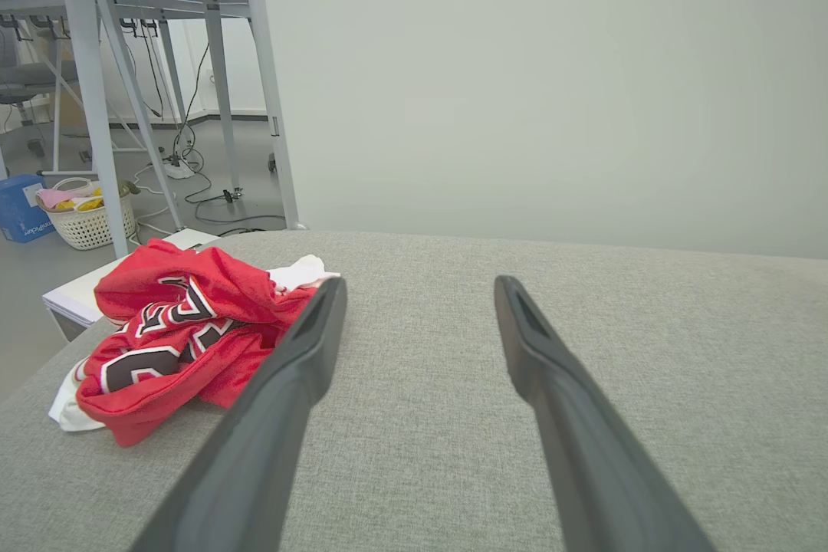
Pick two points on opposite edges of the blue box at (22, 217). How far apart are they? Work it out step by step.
Physical size ≈ 20.9 cm
Endpoints: (10, 178), (30, 240)
Apparent size = √((30 − 10)² + (240 − 178)²) = 65 px
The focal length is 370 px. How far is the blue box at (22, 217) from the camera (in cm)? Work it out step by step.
Depth = focal length × physical size / apparent size = 370 × 20.9 / 65 = 119.0 cm
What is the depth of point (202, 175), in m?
1.803
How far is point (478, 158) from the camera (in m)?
0.639
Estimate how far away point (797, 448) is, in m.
0.215
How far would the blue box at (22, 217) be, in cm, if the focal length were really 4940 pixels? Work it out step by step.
Depth = focal length × physical size / apparent size = 4940 × 20.9 / 65 = 1588.4 cm
